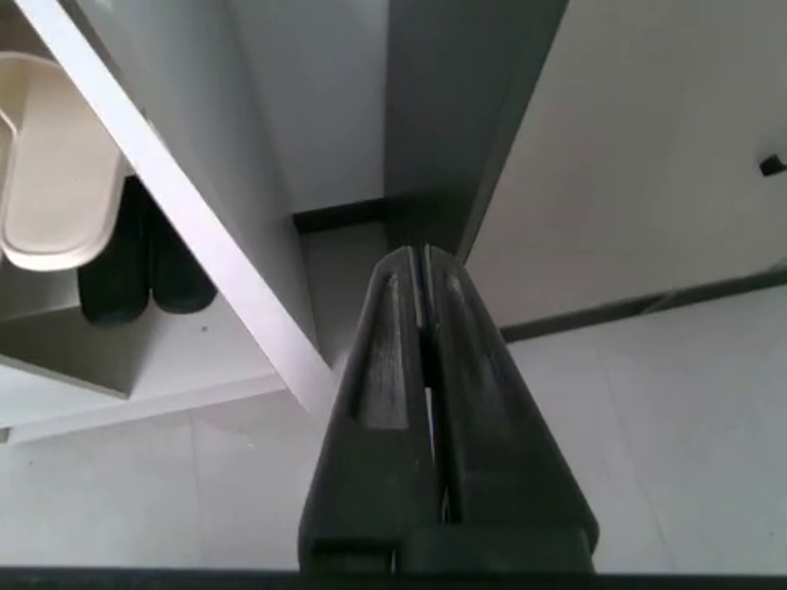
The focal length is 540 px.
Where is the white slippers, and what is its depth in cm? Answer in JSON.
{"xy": [46, 164], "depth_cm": 37.6}
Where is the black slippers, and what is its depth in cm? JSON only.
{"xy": [148, 269], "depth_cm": 61.7}
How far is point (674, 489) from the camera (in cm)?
93.9
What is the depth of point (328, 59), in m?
0.637
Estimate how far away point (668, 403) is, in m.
0.983
